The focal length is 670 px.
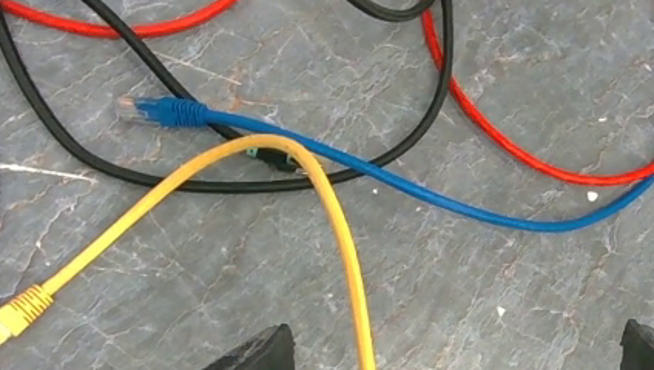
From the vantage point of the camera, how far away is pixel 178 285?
344mm

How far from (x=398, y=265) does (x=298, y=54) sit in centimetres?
13.3

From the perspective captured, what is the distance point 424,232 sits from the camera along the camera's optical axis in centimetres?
37.0

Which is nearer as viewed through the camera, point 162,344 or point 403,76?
point 162,344

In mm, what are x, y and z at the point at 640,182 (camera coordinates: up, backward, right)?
(3, -396, 197)

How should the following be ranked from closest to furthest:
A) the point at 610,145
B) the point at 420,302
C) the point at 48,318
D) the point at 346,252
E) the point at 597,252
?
the point at 346,252, the point at 48,318, the point at 420,302, the point at 597,252, the point at 610,145

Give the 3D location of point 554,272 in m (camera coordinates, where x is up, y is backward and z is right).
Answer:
(-0.050, -0.372, 0.132)

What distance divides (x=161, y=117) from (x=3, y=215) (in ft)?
0.274

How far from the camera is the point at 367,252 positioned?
36.2cm

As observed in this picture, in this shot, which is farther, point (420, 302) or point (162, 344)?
point (420, 302)

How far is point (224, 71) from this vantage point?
1.271 feet

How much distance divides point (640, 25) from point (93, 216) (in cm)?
36.4

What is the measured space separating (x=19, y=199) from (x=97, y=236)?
0.038 m

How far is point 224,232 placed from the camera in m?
0.357

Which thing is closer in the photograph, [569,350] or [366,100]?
[569,350]

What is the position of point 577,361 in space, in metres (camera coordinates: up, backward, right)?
(-0.100, -0.355, 0.141)

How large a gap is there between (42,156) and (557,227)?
10.51 inches

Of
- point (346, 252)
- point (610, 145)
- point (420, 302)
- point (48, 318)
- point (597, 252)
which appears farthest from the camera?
point (610, 145)

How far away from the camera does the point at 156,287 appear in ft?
1.124

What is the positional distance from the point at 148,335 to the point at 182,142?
3.94 inches

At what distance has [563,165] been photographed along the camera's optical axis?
1.304 feet

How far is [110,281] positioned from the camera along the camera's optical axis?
0.341 meters

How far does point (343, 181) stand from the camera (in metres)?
0.368
